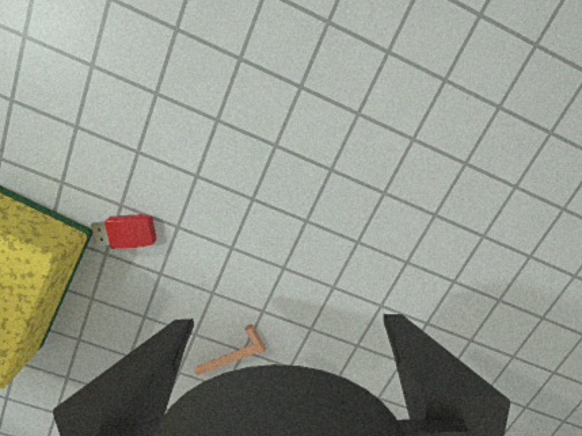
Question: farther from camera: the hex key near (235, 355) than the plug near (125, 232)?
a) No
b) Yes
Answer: b) Yes

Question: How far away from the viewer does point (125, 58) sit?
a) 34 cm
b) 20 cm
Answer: b) 20 cm

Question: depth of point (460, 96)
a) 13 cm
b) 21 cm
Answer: b) 21 cm

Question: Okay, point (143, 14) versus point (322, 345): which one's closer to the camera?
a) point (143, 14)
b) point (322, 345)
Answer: a) point (143, 14)

